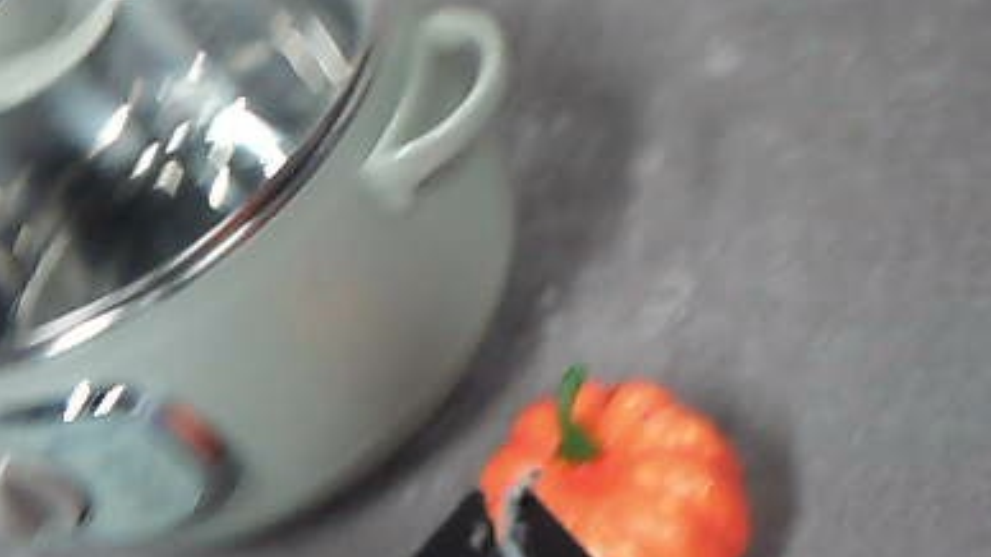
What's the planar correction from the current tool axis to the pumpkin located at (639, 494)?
4.0 centimetres right / 10.0 centimetres down.
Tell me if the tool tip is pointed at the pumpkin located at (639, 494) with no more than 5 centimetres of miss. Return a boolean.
False
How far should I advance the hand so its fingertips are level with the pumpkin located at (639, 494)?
17.2 centimetres.
